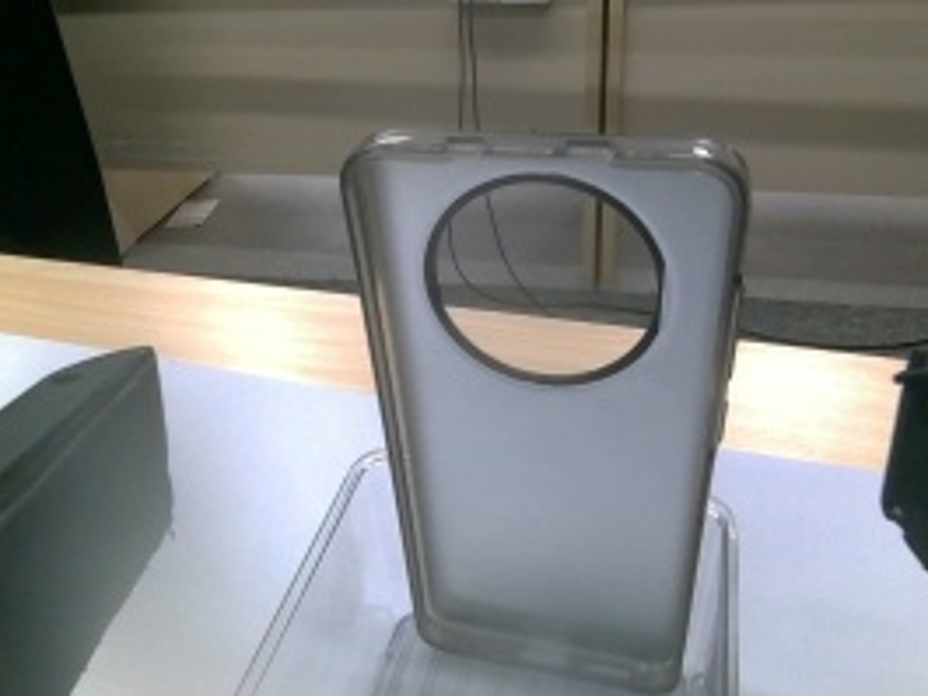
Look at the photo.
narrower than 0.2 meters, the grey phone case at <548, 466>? Yes.
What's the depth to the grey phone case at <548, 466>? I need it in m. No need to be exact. 0.19 meters.
